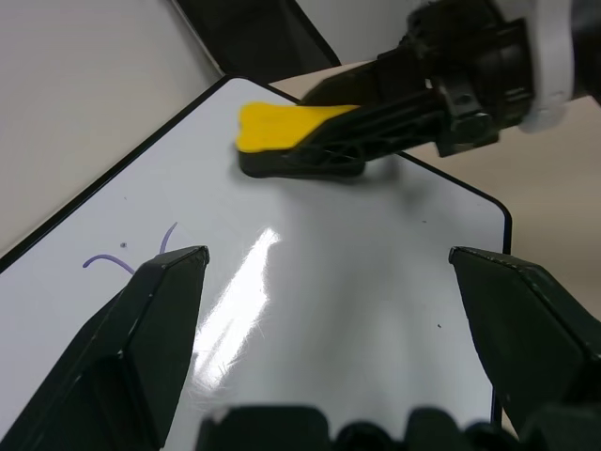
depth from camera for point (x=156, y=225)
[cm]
Around 16.7 cm
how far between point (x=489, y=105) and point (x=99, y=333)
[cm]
Around 15.0 cm
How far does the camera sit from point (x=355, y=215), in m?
Around 0.199 m
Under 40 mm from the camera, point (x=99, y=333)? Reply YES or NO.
NO
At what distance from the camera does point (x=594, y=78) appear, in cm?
Around 13.3 cm
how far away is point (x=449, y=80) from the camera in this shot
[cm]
Around 14.6 cm
